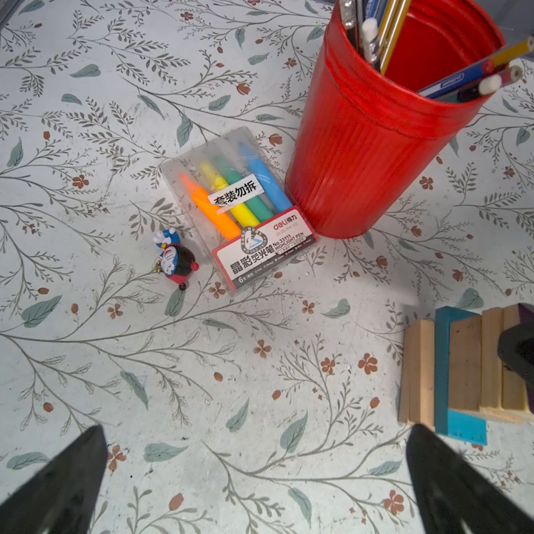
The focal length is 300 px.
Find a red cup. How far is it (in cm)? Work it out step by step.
Position in the image: (374, 133)
Edge pixels: (310, 90), (453, 136)
Apparent size = √((453 - 310)² + (136 - 90)²) = 150 px
True size ≈ 9.5 cm
Distance from the camera = focal length × true size / apparent size = 300 × 9.5 / 150 = 19.0 cm
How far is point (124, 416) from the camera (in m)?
0.234
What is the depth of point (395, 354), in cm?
27.0
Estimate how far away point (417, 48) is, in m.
0.224
